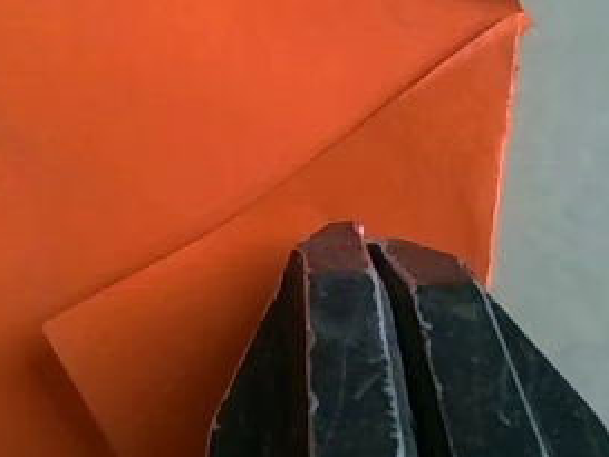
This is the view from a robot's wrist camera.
Tell me how far it is between the point at (500,81) and the point at (532,170). (Unit: inches) Just the number.
Answer:
0.5
What is the true 3D distance from the point at (433,123) to the point at (244,248) in inches? Just the number.
Answer:
1.2
Looking at this photo, what's the depth of the point at (532,170) in inches? Just the number.
Answer:
4.7
Can you tell how far the point at (244,248) is from the camera in inches? Just the number.
Answer:
4.3
Distance of the point at (346,188) from the lens in inches? Just the number.
Answer:
4.4
